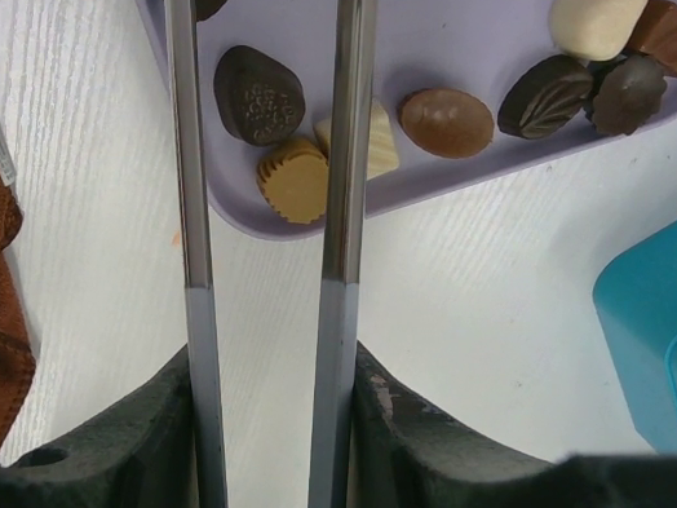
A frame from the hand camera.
pixel (642, 49) depth estimate: 22.1 cm
depth at pixel (570, 69): 22.1 cm
farther from viewpoint pixel (393, 23) vs pixel (580, 309): pixel (580, 309)
larger camera distance pixel (478, 238) or pixel (111, 224): pixel (478, 238)
